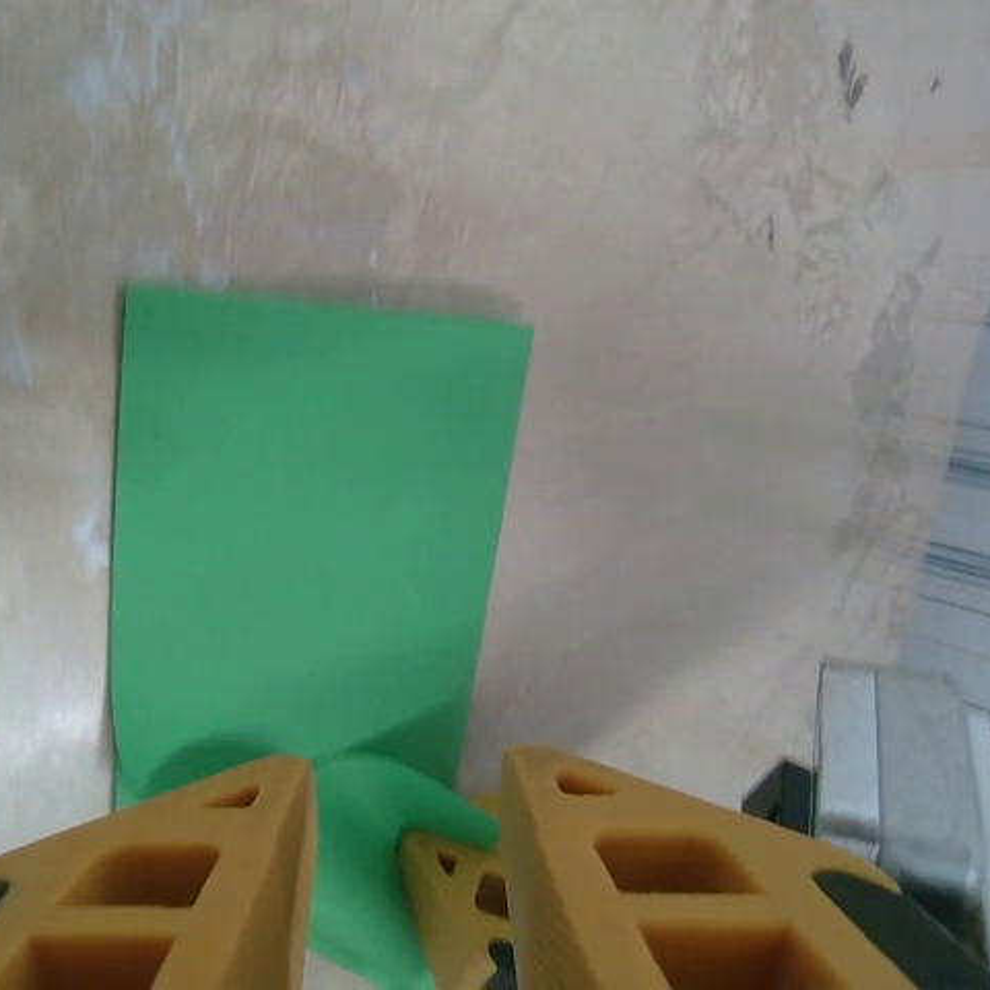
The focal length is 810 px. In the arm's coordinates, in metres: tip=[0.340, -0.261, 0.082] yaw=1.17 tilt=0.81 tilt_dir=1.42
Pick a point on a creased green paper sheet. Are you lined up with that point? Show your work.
Creased green paper sheet: pixel (316, 452)
Spot straight below the gripper: (132, 616)
Error right in the image ≈ 0.039 m
Error up in the image ≈ 0.023 m
Image right, in the arm's axes = (cos(yaw), sin(yaw)) = (cos(1.17), sin(1.17)) = (0.390, 0.921)
Image up, in the arm's axes = (-sin(yaw), cos(yaw)) = (-0.921, 0.390)
Move = error right · image right + error up · image up = 0.039 · (0.390, 0.921) + 0.023 · (-0.921, 0.390) = (-0.006, 0.045) m
Target = tip + move = (0.340, -0.261) + (-0.006, 0.045) = (0.334, -0.216) m
Distance to move = √((-0.006)² + 0.045²) = 0.045 m
Lined up (within 0.02 m)? 0.045 ≥ 0.02, so no
